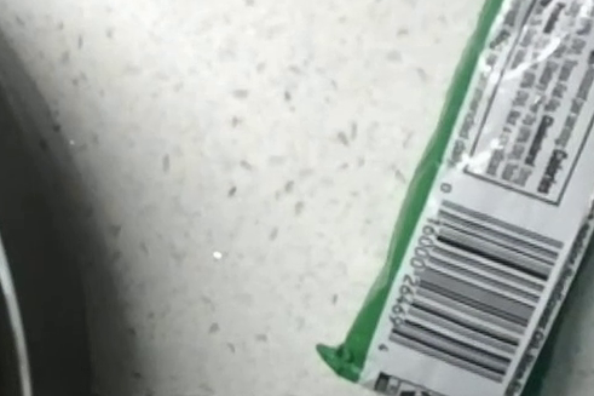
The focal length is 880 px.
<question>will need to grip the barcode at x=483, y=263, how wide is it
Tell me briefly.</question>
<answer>To grasp the barcode at x=483, y=263, the gripper must open about 2.6 centimeters.</answer>
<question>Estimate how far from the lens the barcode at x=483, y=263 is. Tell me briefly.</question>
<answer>Along the camera's viewing axis, the barcode at x=483, y=263 is 17.5 centimeters out.</answer>
